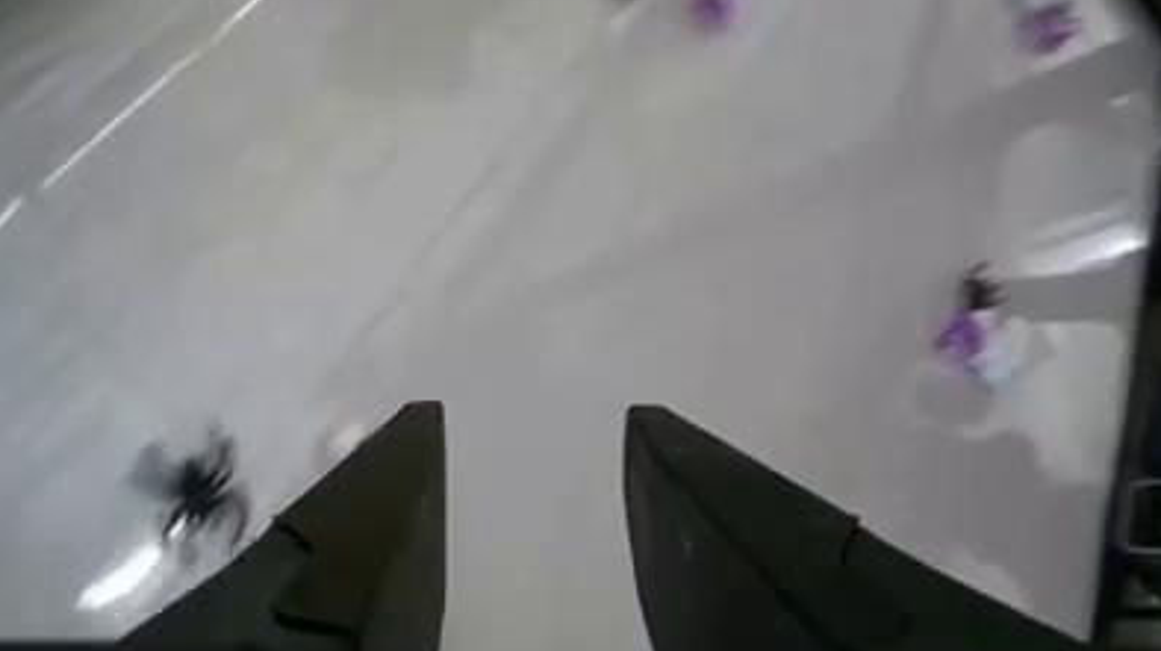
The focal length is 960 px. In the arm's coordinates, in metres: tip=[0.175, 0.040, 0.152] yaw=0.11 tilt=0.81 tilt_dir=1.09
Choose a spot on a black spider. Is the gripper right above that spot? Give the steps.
Black spider: pixel (198, 487)
Going straight down, the gripper lands at: (175, 517)
Gap right in the picture ~ 0.005 m
Gap up in the picture ~ 0.008 m
Picture right, in the arm's axes = (cos(yaw), sin(yaw)) = (cos(0.11), sin(0.11)) = (0.994, 0.110)
Picture up, in the arm's axes = (-sin(yaw), cos(yaw)) = (-0.110, 0.994)
Move = gap right * picture right + gap up * picture up = 0.005 * (0.994, 0.110) + 0.008 * (-0.110, 0.994) = (0.004, 0.009) m
Target = tip + move = (0.175, 0.040) + (0.004, 0.009) = (0.179, 0.049) m
Length of the move = sqrt(0.004**2 + 0.009**2) = 0.010 m
Lined up (within 0.02 m)? 0.010 < 0.02, so yes
